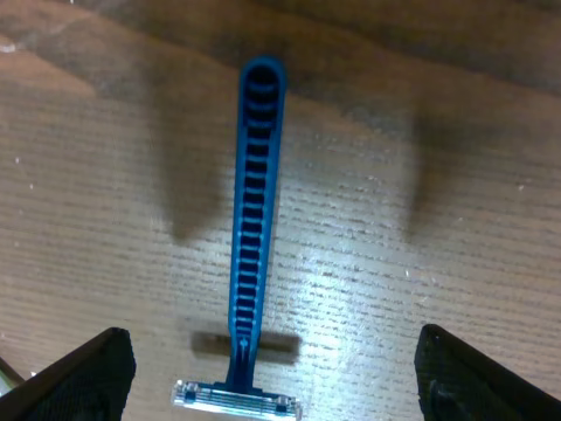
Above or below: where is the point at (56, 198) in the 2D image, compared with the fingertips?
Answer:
above
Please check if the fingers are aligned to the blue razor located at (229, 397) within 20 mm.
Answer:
nope
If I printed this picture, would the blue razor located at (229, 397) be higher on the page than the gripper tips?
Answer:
nope
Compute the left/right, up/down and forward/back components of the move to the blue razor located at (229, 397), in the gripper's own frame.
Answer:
left by 11 mm / down by 41 mm / forward by 17 mm
